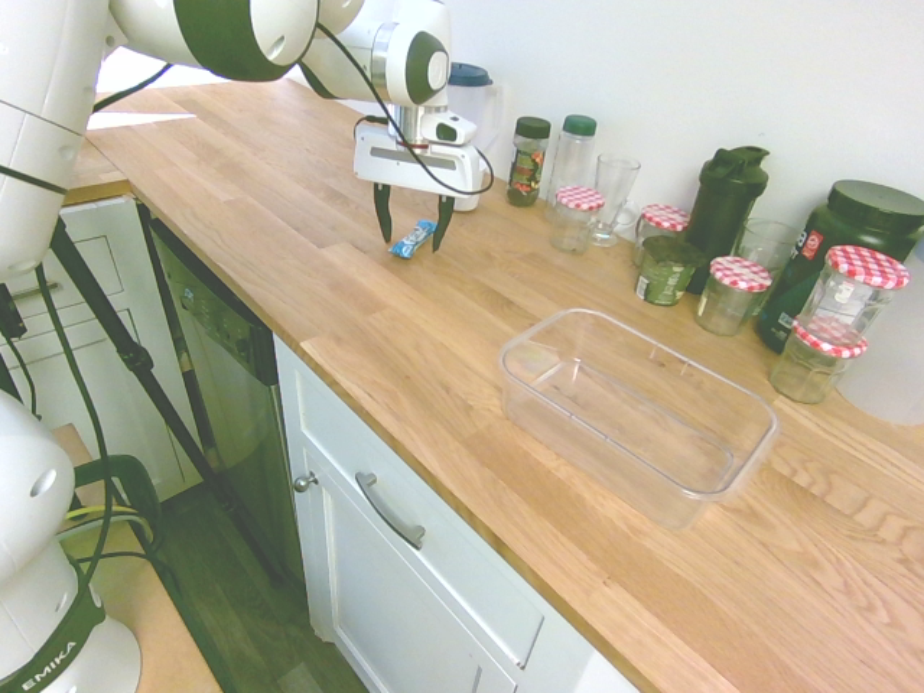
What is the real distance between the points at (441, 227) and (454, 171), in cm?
9.3
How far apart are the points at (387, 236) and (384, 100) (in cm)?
24.6
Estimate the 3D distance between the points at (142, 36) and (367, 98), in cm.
41.2
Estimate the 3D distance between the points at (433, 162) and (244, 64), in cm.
51.4
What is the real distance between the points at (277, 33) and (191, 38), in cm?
4.9
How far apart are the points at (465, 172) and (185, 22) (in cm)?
53.0
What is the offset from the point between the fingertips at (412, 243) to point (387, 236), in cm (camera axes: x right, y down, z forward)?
-4.0, -1.2, -0.2
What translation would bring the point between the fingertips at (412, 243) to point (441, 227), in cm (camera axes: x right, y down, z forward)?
4.9, -1.7, -4.4
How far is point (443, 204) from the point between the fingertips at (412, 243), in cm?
9.6
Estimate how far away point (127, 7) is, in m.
0.328
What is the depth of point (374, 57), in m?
0.678
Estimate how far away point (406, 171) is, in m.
0.856
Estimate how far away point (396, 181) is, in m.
0.869
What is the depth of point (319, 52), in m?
0.684
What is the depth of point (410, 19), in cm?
69.4
